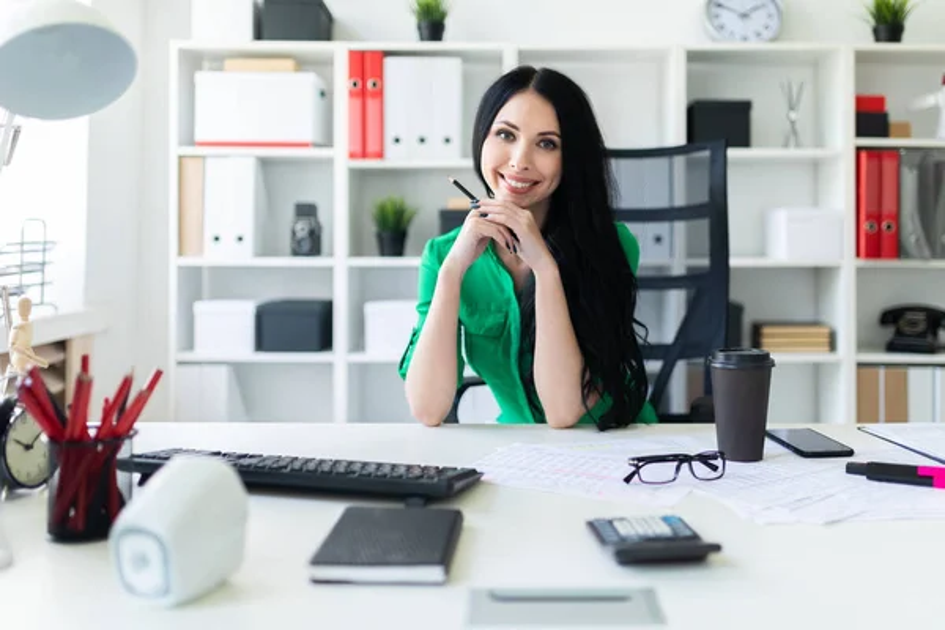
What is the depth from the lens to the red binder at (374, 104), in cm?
311.5
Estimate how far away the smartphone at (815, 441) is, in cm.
126.9
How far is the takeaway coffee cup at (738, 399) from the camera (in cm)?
118.5
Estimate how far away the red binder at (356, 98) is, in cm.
311.9
